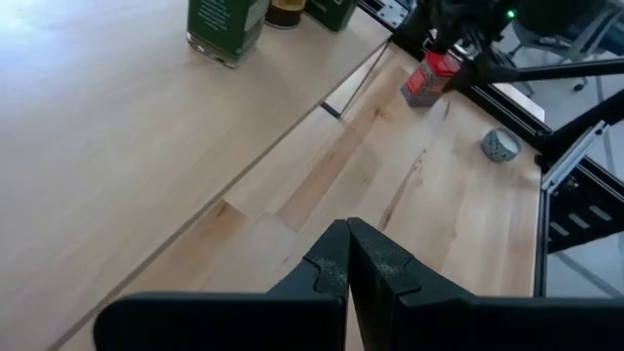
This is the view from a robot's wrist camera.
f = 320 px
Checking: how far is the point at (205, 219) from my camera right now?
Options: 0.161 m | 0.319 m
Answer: 0.319 m
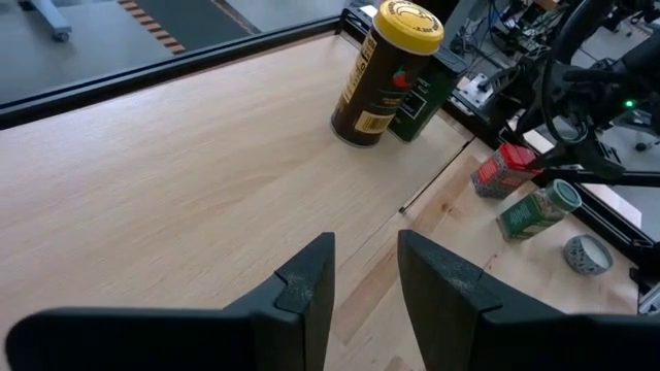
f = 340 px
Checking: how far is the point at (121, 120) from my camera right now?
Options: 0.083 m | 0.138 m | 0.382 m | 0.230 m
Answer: 0.230 m
